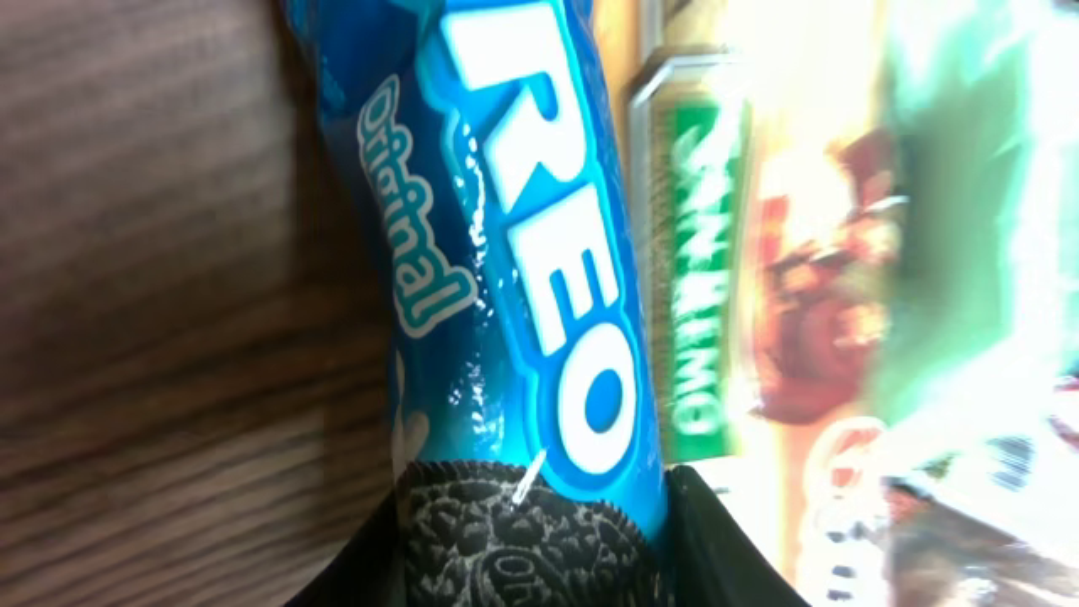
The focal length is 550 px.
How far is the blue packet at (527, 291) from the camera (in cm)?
6.7
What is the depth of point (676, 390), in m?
0.102
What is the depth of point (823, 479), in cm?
11.3
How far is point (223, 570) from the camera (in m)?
0.111
